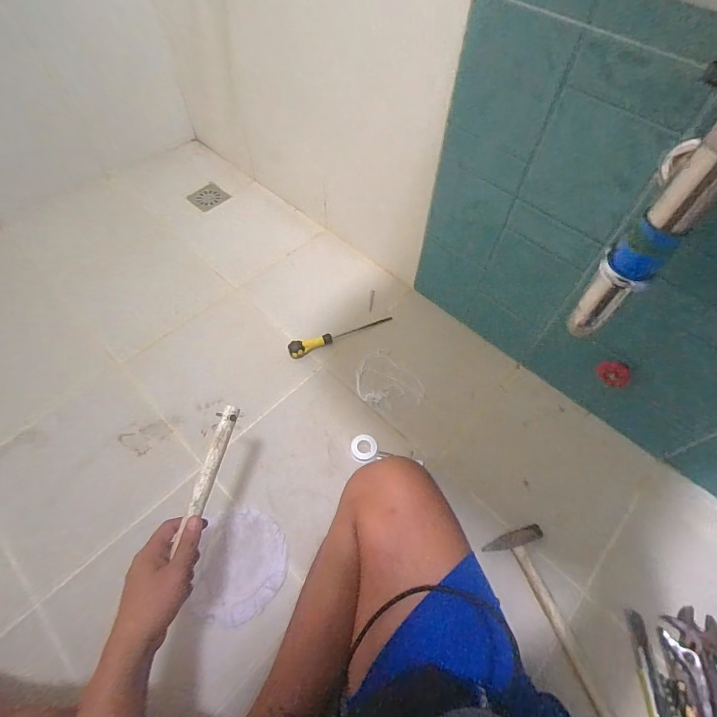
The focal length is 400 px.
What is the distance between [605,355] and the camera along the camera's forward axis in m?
0.750

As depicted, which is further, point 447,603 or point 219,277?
point 219,277

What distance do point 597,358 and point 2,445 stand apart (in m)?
1.147

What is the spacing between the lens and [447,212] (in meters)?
0.771

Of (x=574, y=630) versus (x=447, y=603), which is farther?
(x=574, y=630)

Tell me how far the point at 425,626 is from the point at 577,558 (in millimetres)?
346

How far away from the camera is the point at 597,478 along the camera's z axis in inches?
30.03

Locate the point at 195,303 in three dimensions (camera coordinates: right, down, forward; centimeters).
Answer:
(-40.1, -13.6, 99.6)

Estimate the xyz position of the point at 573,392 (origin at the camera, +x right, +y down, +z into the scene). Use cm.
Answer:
(44.5, 7.0, 83.6)

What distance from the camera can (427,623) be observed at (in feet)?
1.650

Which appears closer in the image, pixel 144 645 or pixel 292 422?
pixel 144 645

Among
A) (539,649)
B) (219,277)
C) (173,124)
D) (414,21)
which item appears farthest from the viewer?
(173,124)

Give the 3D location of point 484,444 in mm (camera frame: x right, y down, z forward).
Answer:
(249, 171, 802)

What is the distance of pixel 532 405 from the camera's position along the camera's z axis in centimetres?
83.4

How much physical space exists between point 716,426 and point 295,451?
738 mm

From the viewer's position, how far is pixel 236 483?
739 millimetres

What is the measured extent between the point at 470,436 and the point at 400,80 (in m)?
0.791

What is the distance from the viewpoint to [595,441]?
31.70 inches

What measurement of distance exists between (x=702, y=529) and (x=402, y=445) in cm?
54.7

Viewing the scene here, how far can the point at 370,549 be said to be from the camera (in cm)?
54.3

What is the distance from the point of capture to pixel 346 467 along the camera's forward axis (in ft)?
2.484

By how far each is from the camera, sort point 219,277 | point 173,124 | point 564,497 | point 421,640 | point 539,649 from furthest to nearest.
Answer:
point 173,124 → point 219,277 → point 564,497 → point 539,649 → point 421,640

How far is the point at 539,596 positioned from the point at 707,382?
446mm
